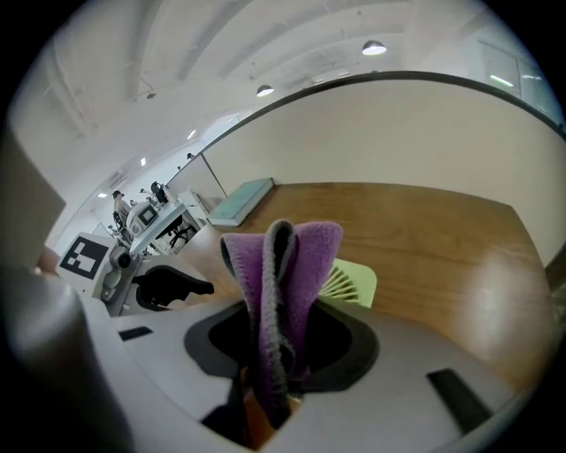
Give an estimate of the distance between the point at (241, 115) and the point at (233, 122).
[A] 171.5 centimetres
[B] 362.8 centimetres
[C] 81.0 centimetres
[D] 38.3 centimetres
D
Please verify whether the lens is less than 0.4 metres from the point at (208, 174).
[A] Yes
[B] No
B
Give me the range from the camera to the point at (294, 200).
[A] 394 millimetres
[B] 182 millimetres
A
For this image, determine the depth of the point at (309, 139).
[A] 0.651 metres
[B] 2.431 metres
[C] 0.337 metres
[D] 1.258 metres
C
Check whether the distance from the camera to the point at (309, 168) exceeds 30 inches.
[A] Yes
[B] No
B
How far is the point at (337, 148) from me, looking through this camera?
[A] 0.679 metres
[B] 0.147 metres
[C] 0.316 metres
C
